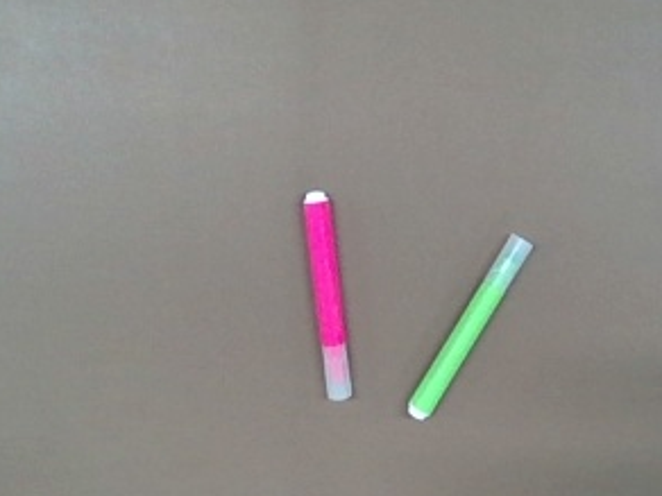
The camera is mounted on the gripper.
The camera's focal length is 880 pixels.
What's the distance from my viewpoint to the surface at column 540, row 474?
566 mm.
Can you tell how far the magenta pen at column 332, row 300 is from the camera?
550 mm.
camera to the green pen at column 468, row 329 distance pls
552 mm.
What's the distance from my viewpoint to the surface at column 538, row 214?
551 mm.
